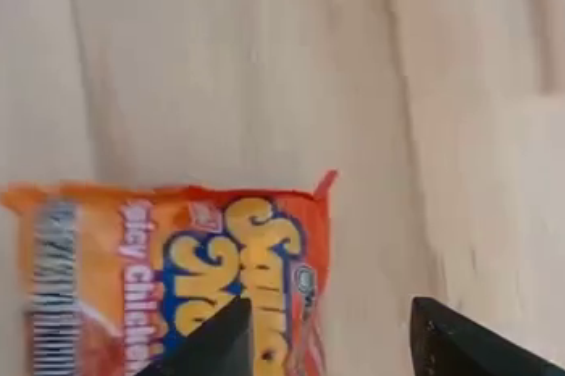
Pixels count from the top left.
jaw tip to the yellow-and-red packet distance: 9cm
